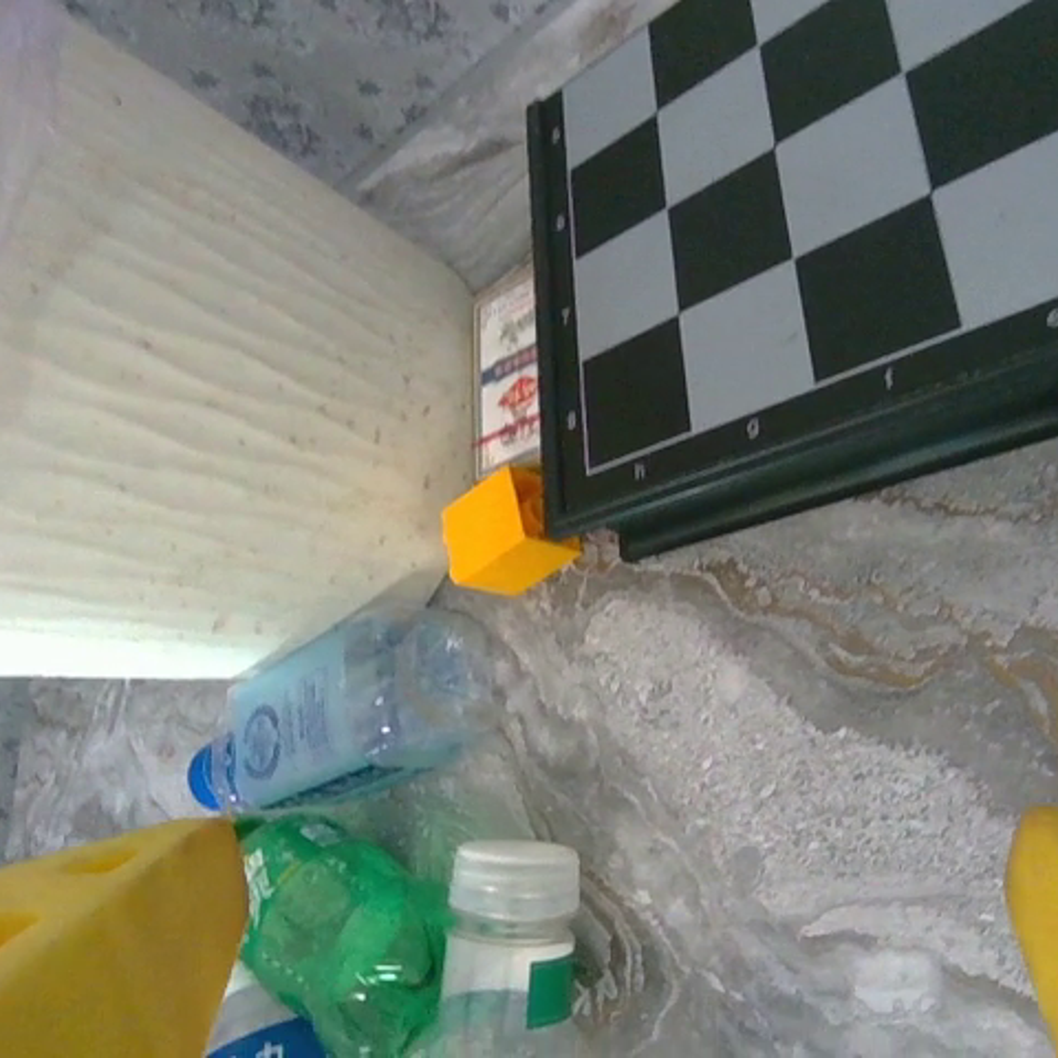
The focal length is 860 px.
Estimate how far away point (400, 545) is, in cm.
34.2
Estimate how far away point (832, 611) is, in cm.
25.6
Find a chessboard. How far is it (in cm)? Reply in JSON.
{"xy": [902, 199], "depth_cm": 22.3}
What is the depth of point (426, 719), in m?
0.307
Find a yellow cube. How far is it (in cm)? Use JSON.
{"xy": [505, 534], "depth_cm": 30.6}
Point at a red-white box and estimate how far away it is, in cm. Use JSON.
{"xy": [505, 364], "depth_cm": 34.6}
